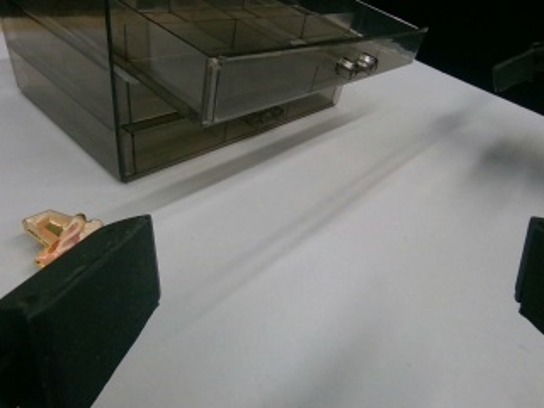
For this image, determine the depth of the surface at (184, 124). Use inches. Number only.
9.4
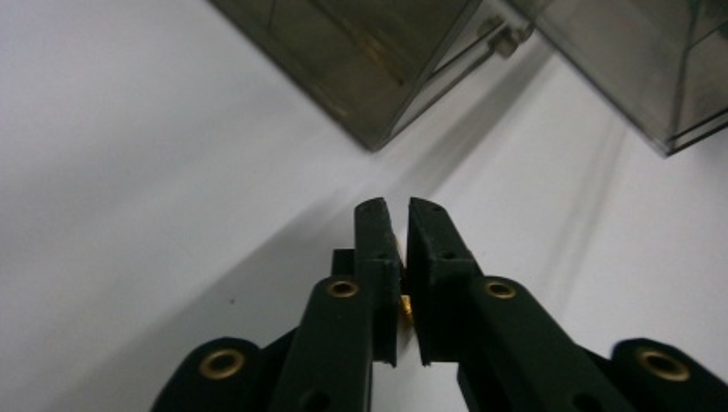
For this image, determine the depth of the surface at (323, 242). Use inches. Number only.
4.9
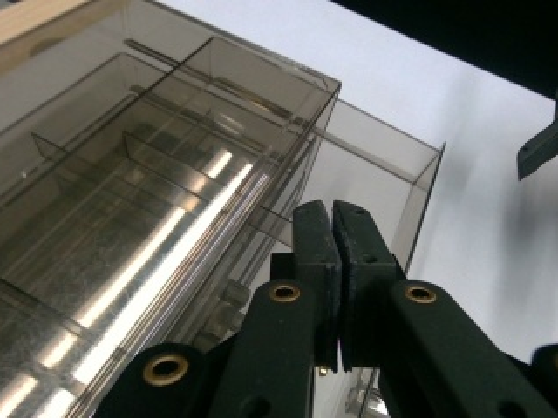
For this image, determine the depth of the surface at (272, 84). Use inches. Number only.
7.4
